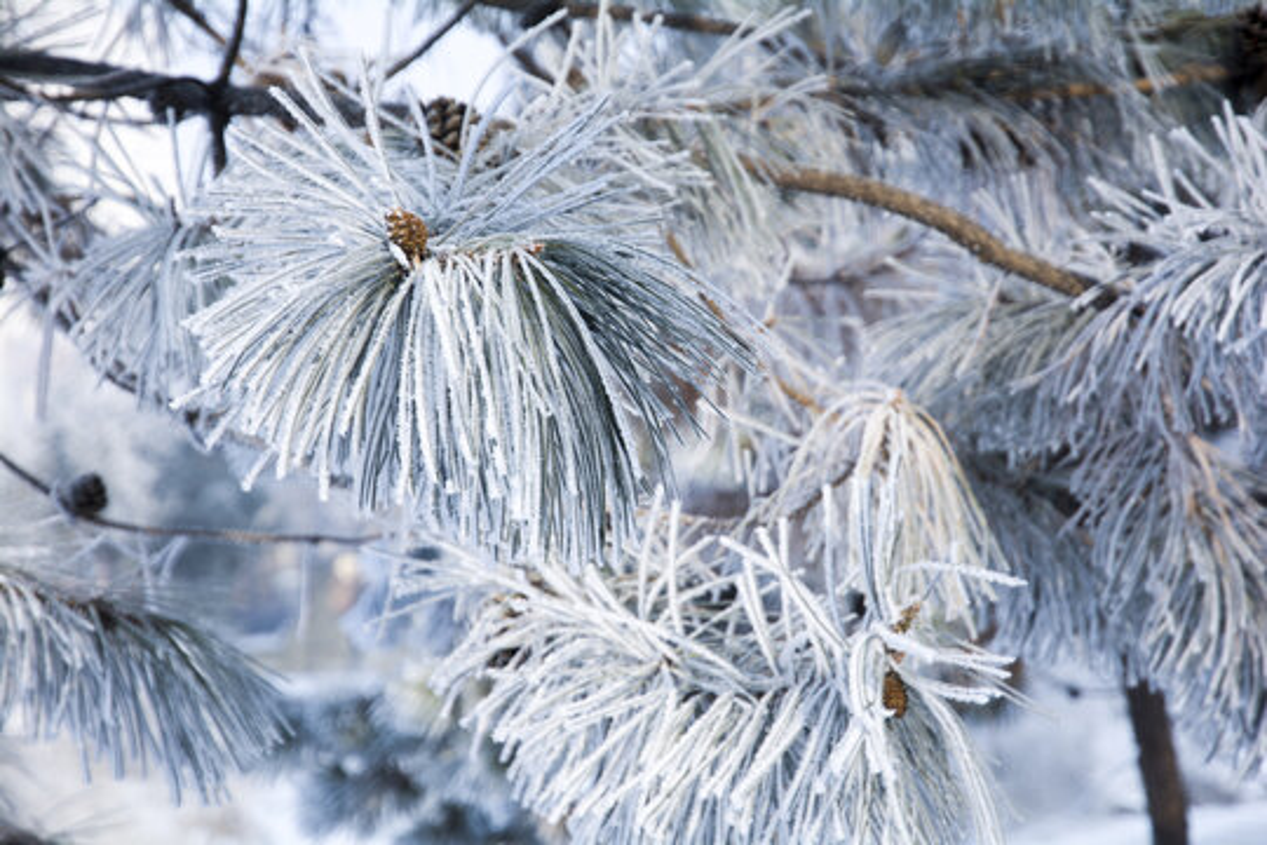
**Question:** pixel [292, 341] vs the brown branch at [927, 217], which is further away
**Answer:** the brown branch at [927, 217]

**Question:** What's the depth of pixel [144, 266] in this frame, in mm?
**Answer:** approximately 660 millimetres

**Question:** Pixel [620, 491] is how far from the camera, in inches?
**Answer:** approximately 19.6 inches

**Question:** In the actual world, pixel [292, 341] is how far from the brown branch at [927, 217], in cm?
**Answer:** approximately 39.1 centimetres

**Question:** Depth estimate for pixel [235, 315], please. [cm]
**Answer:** approximately 47.9 centimetres

